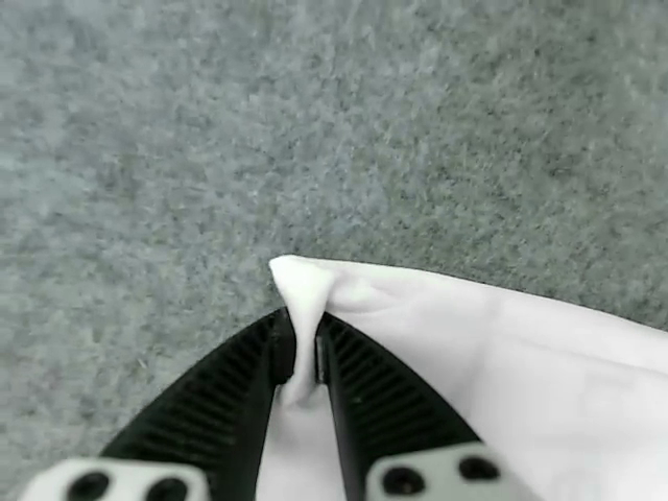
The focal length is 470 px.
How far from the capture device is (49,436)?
0.152 metres

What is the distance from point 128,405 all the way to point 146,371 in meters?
0.013

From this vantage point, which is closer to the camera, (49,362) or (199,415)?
(199,415)

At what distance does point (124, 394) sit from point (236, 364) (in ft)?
0.229

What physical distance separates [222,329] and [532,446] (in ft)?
0.325

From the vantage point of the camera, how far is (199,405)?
3.51 inches

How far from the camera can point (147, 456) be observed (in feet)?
0.253

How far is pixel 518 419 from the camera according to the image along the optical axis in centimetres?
13.8

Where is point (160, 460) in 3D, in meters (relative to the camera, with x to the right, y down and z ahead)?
(-0.025, 0.035, 0.076)

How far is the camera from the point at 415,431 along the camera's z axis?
8.3 cm

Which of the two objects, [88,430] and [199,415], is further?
[88,430]

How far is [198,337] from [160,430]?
7.0cm

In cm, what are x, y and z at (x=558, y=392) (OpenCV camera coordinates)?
(7.0, 4.3, 13.9)

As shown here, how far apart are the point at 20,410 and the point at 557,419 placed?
16.4 cm

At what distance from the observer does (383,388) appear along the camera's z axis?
0.308 ft

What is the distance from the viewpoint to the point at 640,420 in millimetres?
139

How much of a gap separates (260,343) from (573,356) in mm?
92

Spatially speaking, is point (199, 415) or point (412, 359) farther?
point (412, 359)

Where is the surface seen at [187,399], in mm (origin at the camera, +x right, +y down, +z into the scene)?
(-25, 30, 91)

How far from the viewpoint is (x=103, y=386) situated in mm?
151

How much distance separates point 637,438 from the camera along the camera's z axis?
5.50 inches
